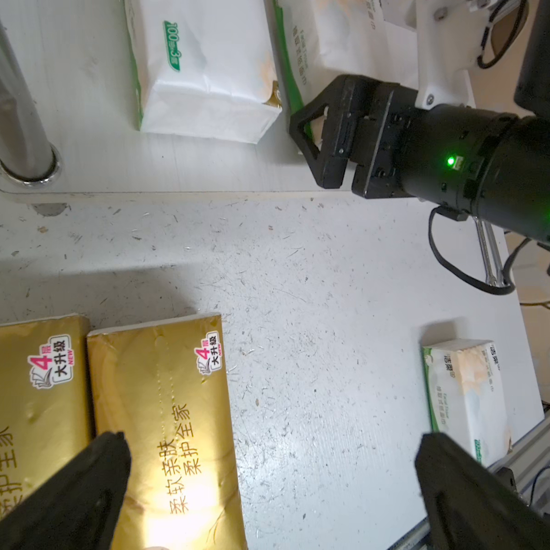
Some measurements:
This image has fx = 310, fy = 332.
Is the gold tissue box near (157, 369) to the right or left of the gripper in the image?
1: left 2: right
1: left
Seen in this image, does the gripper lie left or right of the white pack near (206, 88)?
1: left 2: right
2: right
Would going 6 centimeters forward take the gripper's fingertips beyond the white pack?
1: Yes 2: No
2: No
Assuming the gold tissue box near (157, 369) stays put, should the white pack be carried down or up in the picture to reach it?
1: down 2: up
1: down
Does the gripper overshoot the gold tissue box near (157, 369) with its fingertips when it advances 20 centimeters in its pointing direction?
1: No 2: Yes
2: Yes
